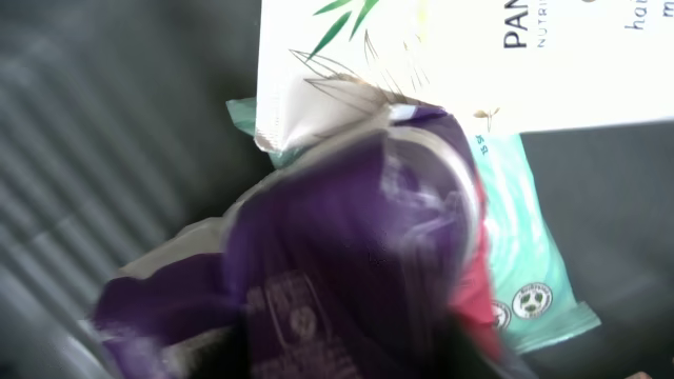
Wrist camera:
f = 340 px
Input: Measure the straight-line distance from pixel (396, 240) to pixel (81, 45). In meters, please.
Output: About 0.126 meters.
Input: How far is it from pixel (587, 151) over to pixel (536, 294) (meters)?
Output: Just about 0.057 meters.
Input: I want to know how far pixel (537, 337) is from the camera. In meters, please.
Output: Roughly 0.132 meters.
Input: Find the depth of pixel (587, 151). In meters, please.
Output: Roughly 0.127 meters.
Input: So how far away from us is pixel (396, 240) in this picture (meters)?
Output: Somewhere near 0.070 meters.
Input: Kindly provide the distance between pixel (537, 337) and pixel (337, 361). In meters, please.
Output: Close to 0.108 meters.
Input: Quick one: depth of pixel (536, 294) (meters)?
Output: That's 0.123 meters.
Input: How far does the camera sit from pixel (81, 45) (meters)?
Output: Looks like 0.116 meters.
